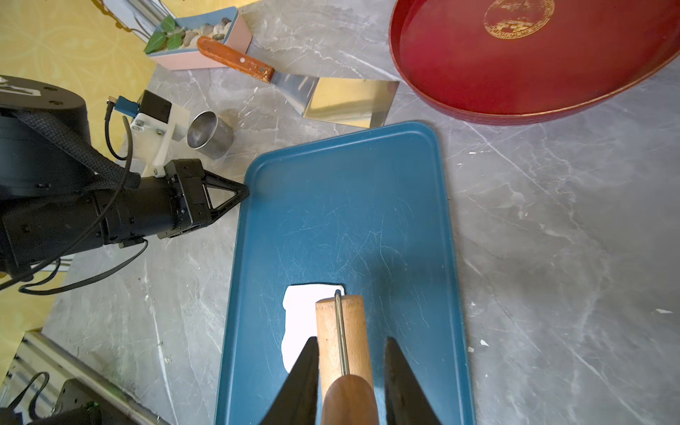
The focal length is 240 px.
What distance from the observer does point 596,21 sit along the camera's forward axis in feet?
0.835

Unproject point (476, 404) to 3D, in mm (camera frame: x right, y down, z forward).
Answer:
(111, 152, 205)

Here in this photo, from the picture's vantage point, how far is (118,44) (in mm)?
582

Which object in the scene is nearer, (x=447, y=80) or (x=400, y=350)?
(x=400, y=350)

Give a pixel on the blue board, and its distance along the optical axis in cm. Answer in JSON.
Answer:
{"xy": [343, 206], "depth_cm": 29.8}

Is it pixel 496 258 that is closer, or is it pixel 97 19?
pixel 496 258

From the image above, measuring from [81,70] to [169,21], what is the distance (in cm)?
21.6

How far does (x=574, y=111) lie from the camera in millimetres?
223

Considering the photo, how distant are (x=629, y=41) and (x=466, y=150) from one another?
179mm

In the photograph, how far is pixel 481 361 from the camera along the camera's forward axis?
0.693 ft

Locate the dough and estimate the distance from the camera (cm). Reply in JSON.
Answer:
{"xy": [300, 316], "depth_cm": 27.7}

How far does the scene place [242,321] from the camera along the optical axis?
0.305m

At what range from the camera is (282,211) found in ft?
1.083

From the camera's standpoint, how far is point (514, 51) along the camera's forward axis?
278mm

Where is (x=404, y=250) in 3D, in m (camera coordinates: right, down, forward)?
(0.061, 0.036, 0.257)

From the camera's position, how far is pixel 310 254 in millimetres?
295

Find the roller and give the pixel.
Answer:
[329, 323]

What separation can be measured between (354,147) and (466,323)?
22.5cm

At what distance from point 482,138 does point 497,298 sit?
6.17 inches
